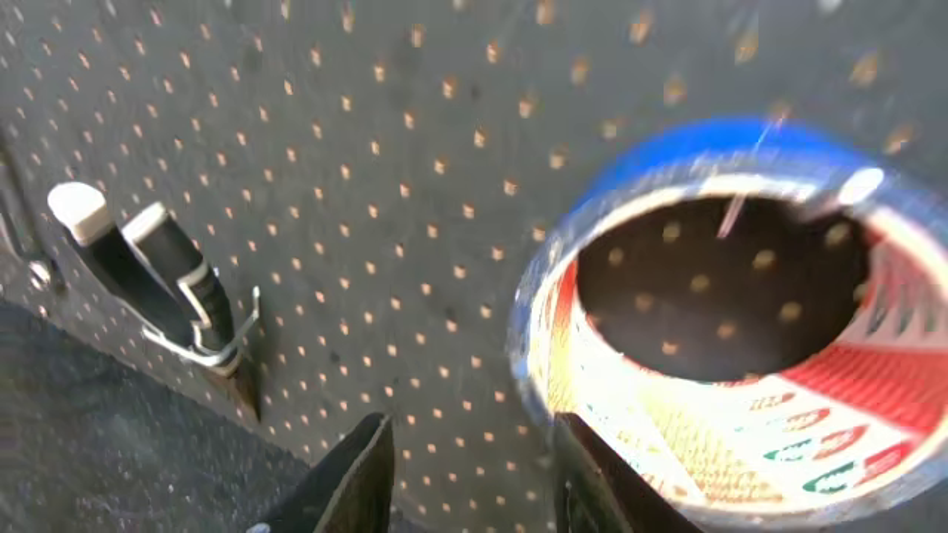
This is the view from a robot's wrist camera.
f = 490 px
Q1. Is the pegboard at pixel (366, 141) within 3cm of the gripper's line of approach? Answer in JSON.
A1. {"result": false}

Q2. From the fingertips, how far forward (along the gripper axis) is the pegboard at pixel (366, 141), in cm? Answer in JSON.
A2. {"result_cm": 10.7}

